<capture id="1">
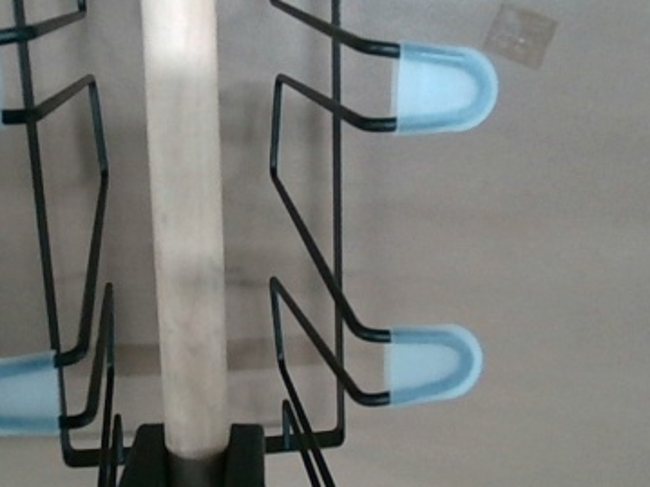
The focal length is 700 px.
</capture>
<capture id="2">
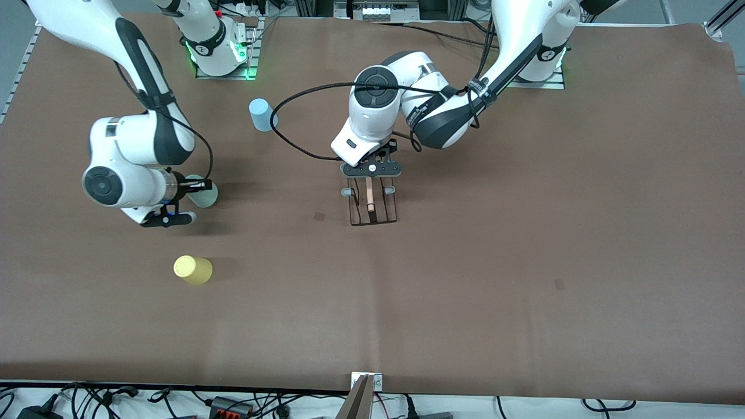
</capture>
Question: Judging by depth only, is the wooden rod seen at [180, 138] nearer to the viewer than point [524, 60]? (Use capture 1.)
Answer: Yes

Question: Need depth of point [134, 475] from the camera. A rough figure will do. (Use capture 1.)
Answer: 14 cm

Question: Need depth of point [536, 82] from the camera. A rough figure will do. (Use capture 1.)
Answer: 34 cm

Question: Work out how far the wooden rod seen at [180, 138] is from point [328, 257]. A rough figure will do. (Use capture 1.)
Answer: 23 cm

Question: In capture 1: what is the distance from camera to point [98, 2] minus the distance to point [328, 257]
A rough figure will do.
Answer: -6 cm

